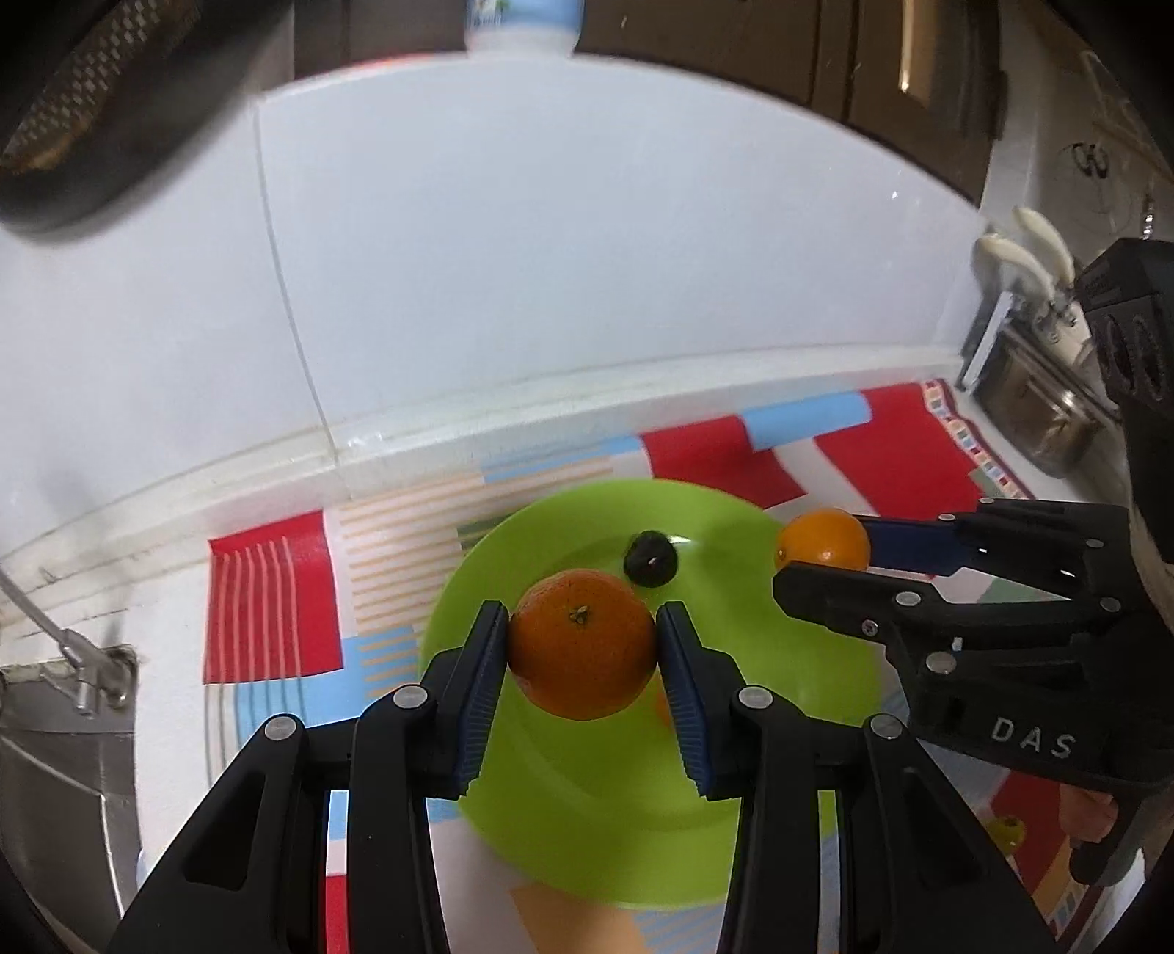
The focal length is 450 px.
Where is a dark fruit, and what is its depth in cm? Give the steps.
Position in the image: (650, 564)
Edges: (629, 549), (676, 572)
Apparent size = √((676 - 629)² + (572 - 549)²) = 52 px
Physical size ≈ 2.7 cm
Depth = focal length · physical size / apparent size = 450 · 2.7 / 52 = 23.4 cm
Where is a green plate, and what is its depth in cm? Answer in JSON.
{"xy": [596, 809], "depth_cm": 14.9}
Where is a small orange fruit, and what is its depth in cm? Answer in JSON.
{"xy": [580, 630], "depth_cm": 10.1}
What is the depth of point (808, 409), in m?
0.34
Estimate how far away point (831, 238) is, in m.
0.25
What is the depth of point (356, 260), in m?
0.17
